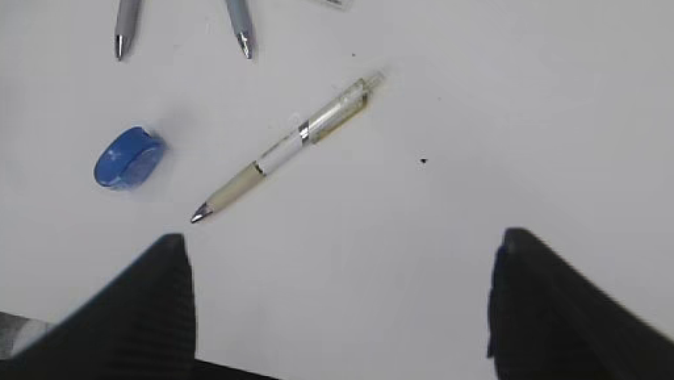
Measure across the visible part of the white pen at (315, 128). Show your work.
Real span ≈ 15.0 cm
Opposite edges: (192, 221), (383, 77)
Apparent span = √((383 - 192)² + (221 - 77)²) = 239 px
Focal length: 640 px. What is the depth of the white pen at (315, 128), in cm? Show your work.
Depth = focal length × real span / apparent span = 640 × 15.0 / 239 = 40.2 cm
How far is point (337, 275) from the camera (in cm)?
39.9
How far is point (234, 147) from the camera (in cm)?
41.5
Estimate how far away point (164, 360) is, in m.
0.101
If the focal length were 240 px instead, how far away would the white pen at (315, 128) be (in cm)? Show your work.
Depth = focal length × real span / apparent span = 240 × 15.0 / 239 = 15.1 cm
